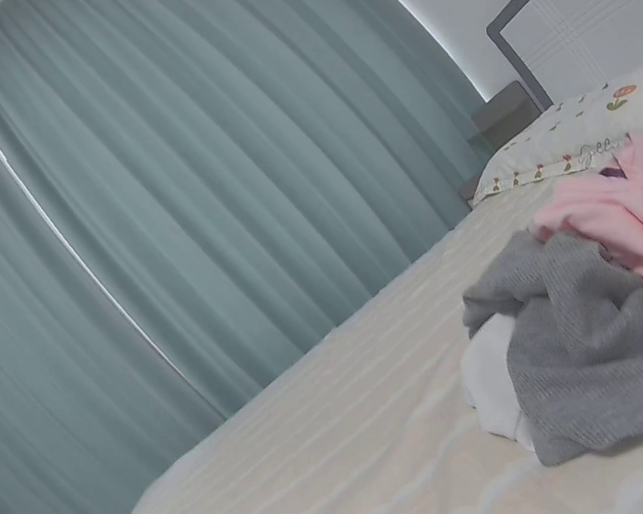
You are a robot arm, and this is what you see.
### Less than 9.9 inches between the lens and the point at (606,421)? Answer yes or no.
yes

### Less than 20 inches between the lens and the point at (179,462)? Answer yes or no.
no

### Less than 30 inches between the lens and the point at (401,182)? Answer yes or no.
no

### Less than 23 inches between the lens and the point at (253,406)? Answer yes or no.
no

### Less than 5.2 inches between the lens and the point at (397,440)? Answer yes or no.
no

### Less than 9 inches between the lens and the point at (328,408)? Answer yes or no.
no

